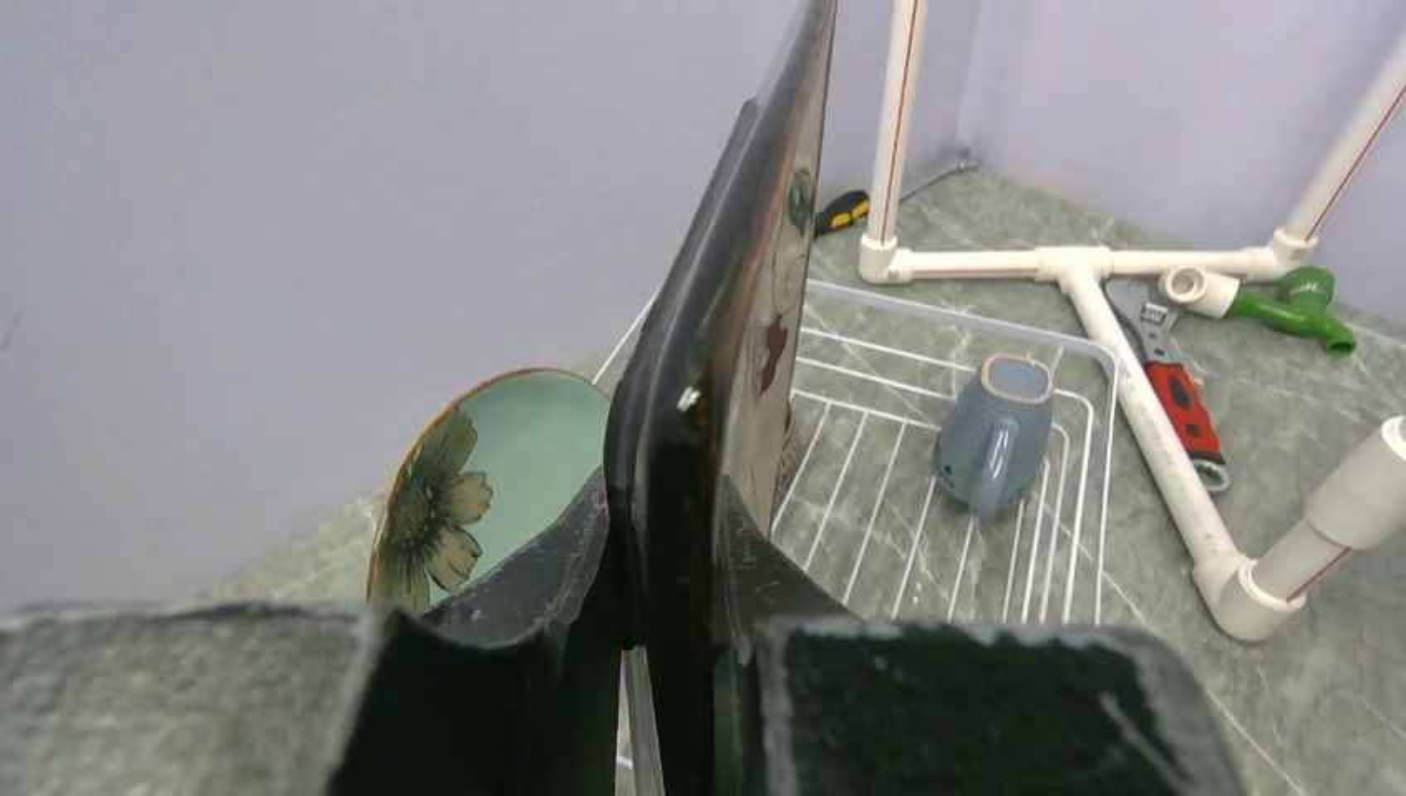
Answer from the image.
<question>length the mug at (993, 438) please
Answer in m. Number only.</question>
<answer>0.102</answer>
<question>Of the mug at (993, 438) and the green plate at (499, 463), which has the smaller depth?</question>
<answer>green plate</answer>
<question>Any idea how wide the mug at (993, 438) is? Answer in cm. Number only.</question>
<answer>6.3</answer>
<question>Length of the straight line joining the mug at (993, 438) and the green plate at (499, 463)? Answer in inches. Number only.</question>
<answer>11.4</answer>
